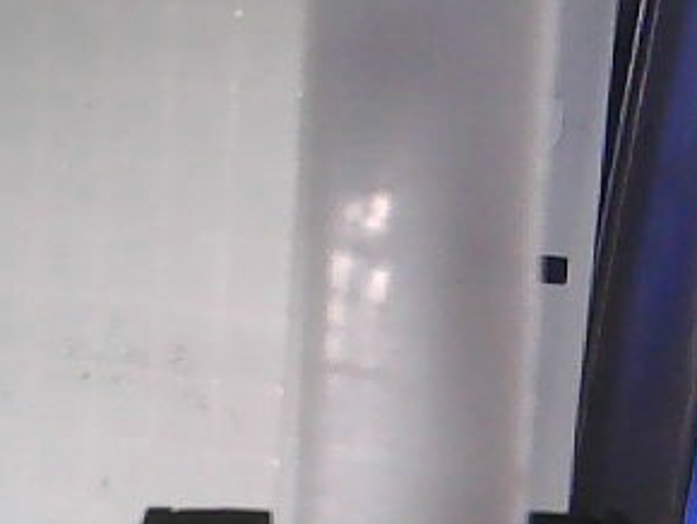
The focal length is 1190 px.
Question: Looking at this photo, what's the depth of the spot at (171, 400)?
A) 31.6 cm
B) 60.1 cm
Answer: A

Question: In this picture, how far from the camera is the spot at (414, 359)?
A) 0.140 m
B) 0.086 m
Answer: B

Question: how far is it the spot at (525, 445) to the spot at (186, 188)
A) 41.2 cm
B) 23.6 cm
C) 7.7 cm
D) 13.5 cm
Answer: B

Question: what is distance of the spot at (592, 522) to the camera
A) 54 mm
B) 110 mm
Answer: B

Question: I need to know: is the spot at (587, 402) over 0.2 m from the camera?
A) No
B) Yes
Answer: B

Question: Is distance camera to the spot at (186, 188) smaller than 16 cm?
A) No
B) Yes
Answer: A

